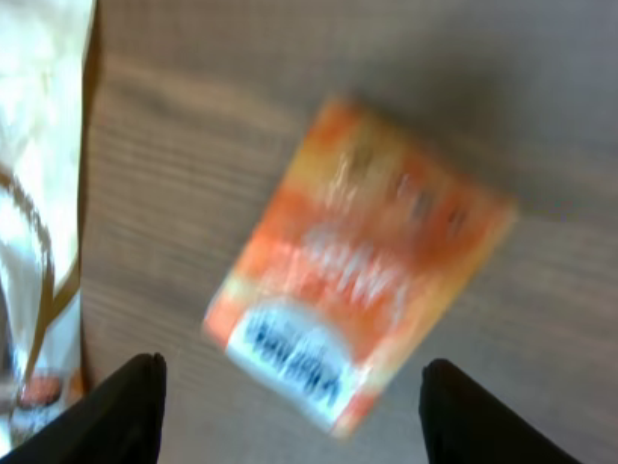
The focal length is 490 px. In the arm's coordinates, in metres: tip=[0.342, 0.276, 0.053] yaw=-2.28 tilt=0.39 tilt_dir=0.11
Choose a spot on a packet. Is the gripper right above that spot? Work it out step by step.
Packet: at (380, 232)
Spot straight below the gripper: (333, 317)
Gap right in the picture ≈ 0.011 m
Gap up in the picture ≈ 0.023 m
Picture right, in the arm's axes = (cos(yaw), sin(yaw)) = (cos(-2.28), sin(-2.28)) = (-0.651, -0.759)
Picture up, in the arm's axes = (-sin(yaw), cos(yaw)) = (0.759, -0.651)
Move = gap right × picture right + gap up × picture up = 0.011 × (-0.651, -0.759) + 0.023 × (0.759, -0.651) = (0.010, -0.023) m
Target = tip + move = (0.342, 0.276) + (0.010, -0.023) = (0.352, 0.253) m
Length of the move = √(0.010² + (-0.023)²) = 0.025 m
Lined up (within 0.02 m)? 0.025 ≥ 0.02, so no
